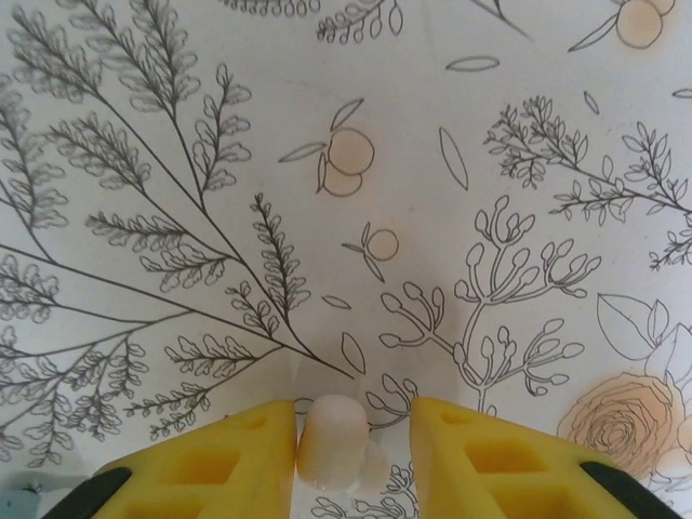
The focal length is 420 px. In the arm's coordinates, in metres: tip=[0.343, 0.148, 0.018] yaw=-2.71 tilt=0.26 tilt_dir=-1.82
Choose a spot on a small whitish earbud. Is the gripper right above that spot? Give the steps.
Small whitish earbud: pixel (333, 441)
Where the gripper would land: (354, 420)
Offset right in the image ≈ -0.005 m
Offset up in the image ≈ -0.002 m
Image right, in the arm's axes = (cos(yaw), sin(yaw)) = (cos(-2.71), sin(-2.71)) = (-0.908, -0.418)
Image up, in the arm's axes = (-sin(yaw), cos(yaw)) = (0.418, -0.908)
Move = offset right * image right + offset up * image up = -0.005 * (-0.908, -0.418) + (-0.002) * (0.418, -0.908) = (0.004, 0.004) m
Target = tip + move = (0.343, 0.148) + (0.004, 0.004) = (0.347, 0.152) m
Length of the move = sqrt(0.004^2 + 0.004^2) = 0.006 m
Lined up (within 0.02 m)? 0.006 < 0.02, so yes
